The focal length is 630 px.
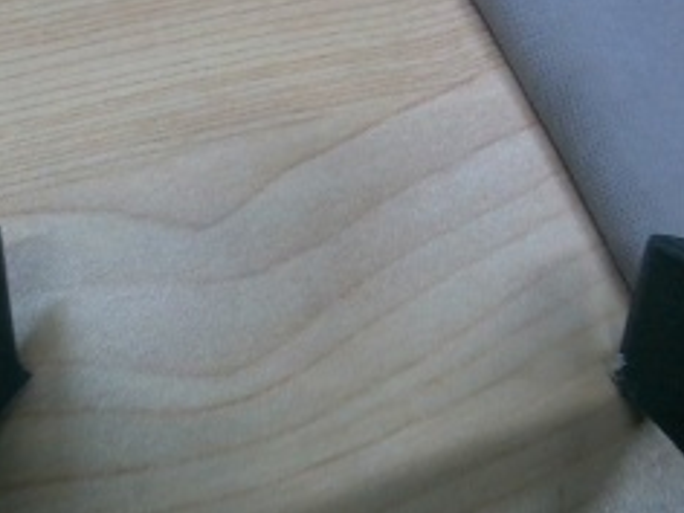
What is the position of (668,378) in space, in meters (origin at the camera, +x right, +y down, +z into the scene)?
(0.040, 0.015, 0.084)

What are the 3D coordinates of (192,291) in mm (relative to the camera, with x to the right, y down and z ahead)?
(-24, 5, 98)

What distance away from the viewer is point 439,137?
115 mm

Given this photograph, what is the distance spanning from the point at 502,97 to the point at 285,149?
1.66 inches

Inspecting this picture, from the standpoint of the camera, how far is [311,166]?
0.358ft

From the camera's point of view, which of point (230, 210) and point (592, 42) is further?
point (592, 42)

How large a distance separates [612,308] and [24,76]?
0.359 ft

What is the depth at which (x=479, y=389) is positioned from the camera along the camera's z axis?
0.098 metres

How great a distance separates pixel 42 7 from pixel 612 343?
11.9 cm

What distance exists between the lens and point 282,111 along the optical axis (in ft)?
0.370

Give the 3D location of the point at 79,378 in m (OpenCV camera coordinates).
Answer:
(-0.039, 0.018, 0.090)

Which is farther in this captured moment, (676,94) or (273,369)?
(676,94)

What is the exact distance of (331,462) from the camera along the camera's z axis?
9.1cm

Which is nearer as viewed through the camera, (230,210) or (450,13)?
(230,210)

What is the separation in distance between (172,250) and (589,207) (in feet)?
0.234

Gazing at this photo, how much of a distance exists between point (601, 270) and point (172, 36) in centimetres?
8.7

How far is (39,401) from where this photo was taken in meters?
0.088

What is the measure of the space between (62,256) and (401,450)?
2.37 inches

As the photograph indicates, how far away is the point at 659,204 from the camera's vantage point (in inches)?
4.54

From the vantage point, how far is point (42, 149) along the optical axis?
4.07 inches

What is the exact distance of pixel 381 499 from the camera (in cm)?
9.0
